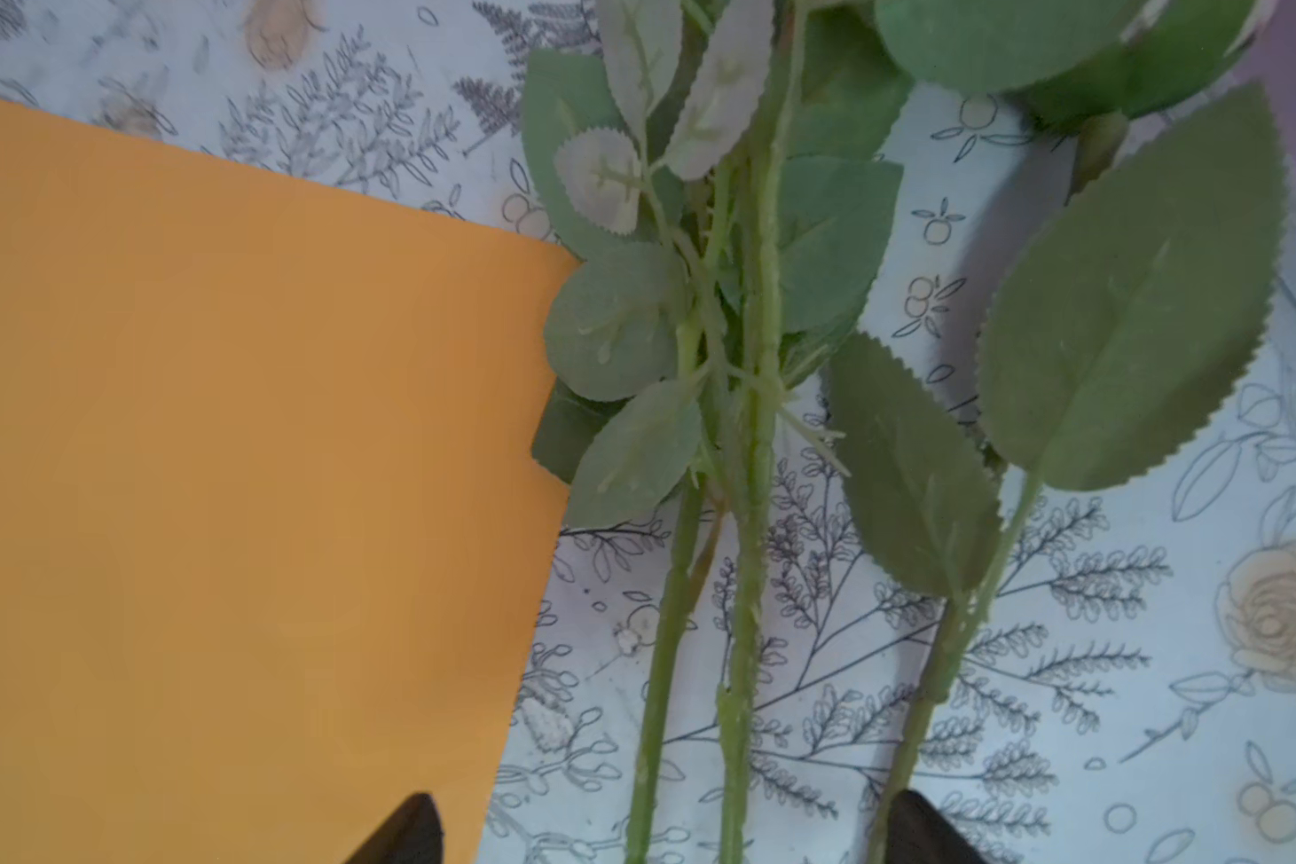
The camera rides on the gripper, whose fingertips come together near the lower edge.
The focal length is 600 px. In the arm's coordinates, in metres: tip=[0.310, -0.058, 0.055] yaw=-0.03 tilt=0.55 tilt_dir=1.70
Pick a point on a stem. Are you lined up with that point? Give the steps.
Stem: pixel (961, 619)
Spot straight below the gripper: (677, 736)
Error right in the picture ≈ 0.058 m
Error up in the picture ≈ 0.027 m
Picture right, in the arm's axes = (cos(yaw), sin(yaw)) = (cos(-0.03), sin(-0.03)) = (1.000, -0.030)
Picture up, in the arm's axes = (-sin(yaw), cos(yaw)) = (0.030, 1.000)
Move = error right · picture right + error up · picture up = 0.058 · (1.000, -0.030) + 0.027 · (0.030, 1.000) = (0.059, 0.025) m
Goal = tip + move = (0.310, -0.058) + (0.059, 0.025) = (0.369, -0.033) m
Distance to move = √(0.059² + 0.025²) = 0.064 m
Lined up (within 0.02 m)? 0.064 ≥ 0.02, so no
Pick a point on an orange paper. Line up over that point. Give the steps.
Orange paper: pixel (192, 508)
Spot straight below the gripper: (677, 736)
Error right in the picture ≈ -0.122 m
Error up in the picture ≈ 0.050 m
Picture right, in the arm's axes = (cos(yaw), sin(yaw)) = (cos(-0.03), sin(-0.03)) = (1.000, -0.030)
Picture up, in the arm's axes = (-sin(yaw), cos(yaw)) = (0.030, 1.000)
Move = error right · picture right + error up · picture up = -0.122 · (1.000, -0.030) + 0.050 · (0.030, 1.000) = (-0.120, 0.054) m
Goal = tip + move = (0.310, -0.058) + (-0.120, 0.054) = (0.190, -0.004) m
Distance to move = √((-0.120)² + 0.054²) = 0.132 m
Already lined up (within 0.02 m)? 0.132 ≥ 0.02, so no
